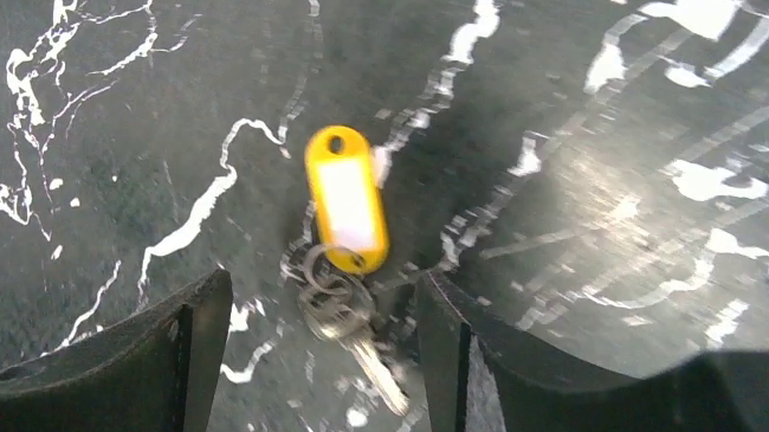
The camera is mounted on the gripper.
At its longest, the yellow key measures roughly 49 mm.
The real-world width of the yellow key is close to 22 mm.
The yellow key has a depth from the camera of 171 mm.
